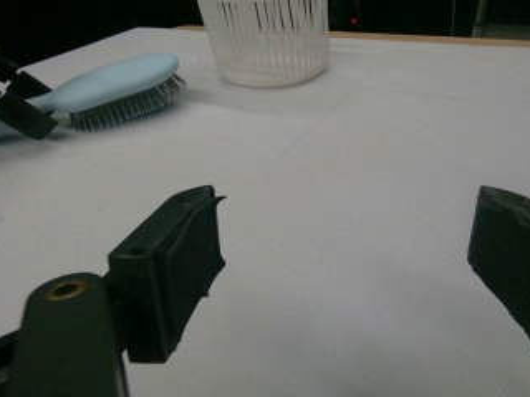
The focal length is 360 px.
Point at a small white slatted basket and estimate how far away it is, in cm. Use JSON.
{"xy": [269, 33], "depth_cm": 32.7}
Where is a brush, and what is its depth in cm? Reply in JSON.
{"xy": [130, 86], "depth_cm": 32.1}
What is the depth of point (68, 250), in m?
0.204
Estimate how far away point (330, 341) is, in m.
0.147
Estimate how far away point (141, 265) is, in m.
0.066
